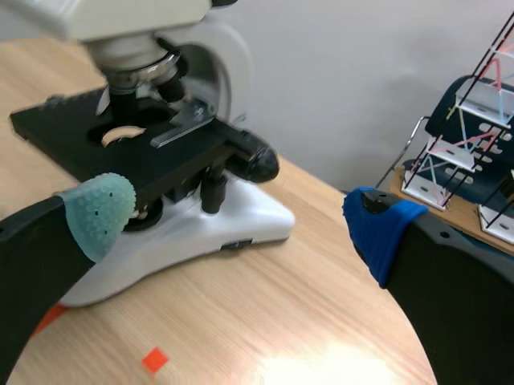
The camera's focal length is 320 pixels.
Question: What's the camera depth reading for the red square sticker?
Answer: approximately 12.3 in

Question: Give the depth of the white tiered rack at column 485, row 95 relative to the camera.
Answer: approximately 36.9 in

